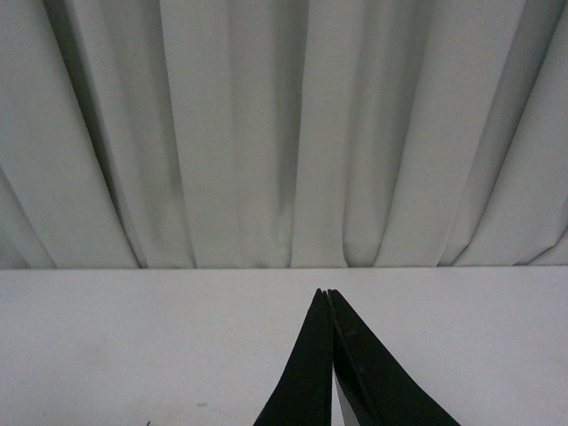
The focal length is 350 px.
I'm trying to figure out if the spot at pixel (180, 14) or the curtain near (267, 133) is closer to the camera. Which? The spot at pixel (180, 14) is closest.
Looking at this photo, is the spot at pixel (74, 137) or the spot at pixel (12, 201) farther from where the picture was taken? Probably the spot at pixel (12, 201).
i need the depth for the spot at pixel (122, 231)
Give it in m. It's about 0.511 m away.
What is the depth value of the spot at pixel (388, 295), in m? About 0.511 m from the camera.
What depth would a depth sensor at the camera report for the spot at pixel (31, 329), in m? Estimated at 0.460 m.
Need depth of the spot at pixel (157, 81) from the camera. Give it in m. About 0.384 m.
